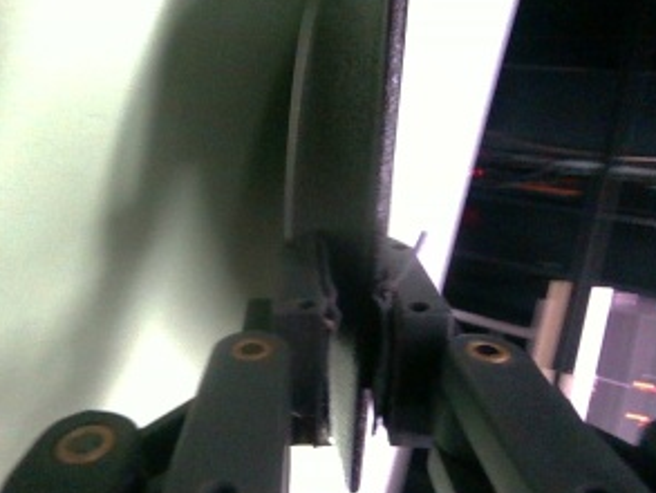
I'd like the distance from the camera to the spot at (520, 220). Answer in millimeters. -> 1792 mm
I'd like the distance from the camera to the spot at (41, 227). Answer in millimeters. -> 116 mm
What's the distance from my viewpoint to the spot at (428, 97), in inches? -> 14.2 in
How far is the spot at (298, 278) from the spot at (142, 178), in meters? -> 0.075 m
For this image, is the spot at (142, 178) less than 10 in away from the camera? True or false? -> true
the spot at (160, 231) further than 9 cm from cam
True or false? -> true
